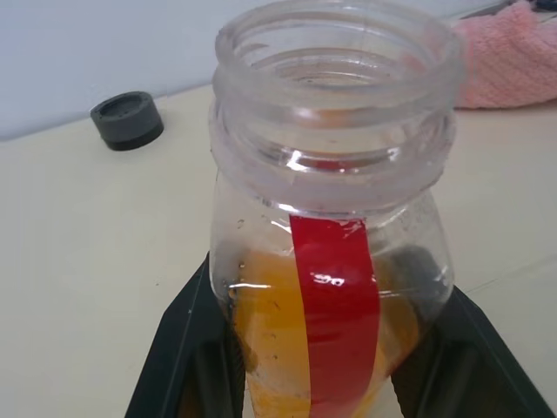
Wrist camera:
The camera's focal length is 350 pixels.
camera-to-pixel (269,381) distance:
0.070 m
pixel (92,113) camera distance:
0.360 m
camera depth of pixel (461,104):
0.301 m
depth to pixel (295,394):
0.070 m
lens-to-pixel (311,374) distance:
0.065 m
measured depth of pixel (286,374):
0.066 m
distance camera to pixel (177,310):
0.065 m
